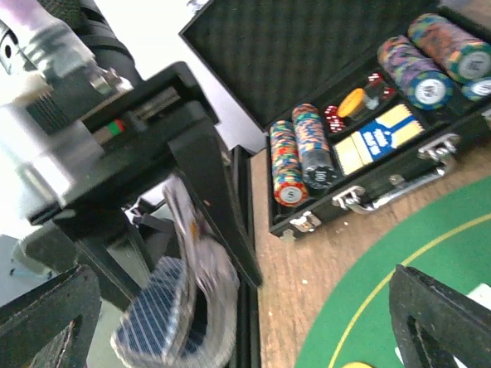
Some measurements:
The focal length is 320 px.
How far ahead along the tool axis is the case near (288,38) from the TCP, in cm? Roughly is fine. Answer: 44
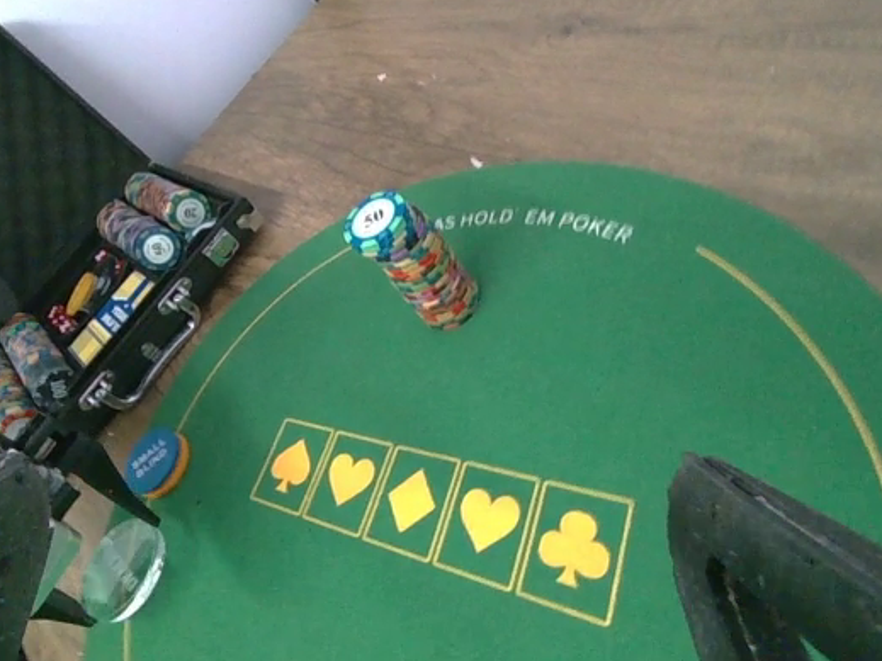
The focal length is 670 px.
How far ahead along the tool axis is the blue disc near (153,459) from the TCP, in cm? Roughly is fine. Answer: 30
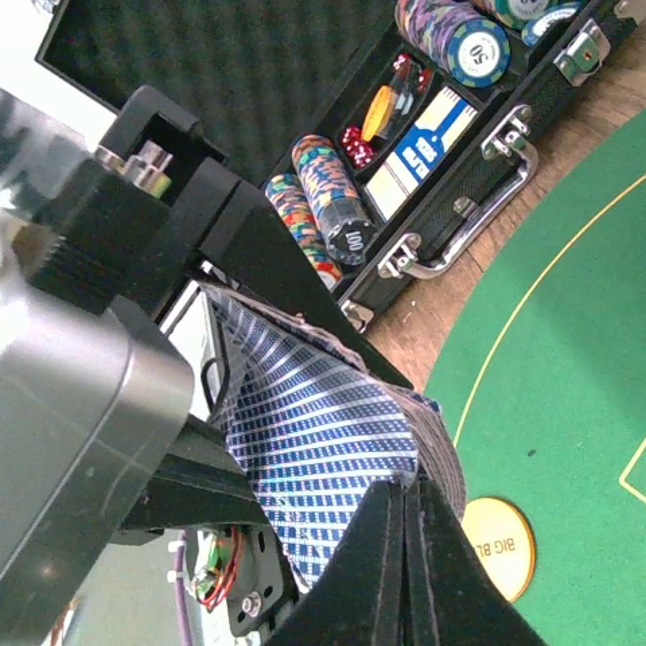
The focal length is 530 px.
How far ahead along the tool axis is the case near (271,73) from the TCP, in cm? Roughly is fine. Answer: 43
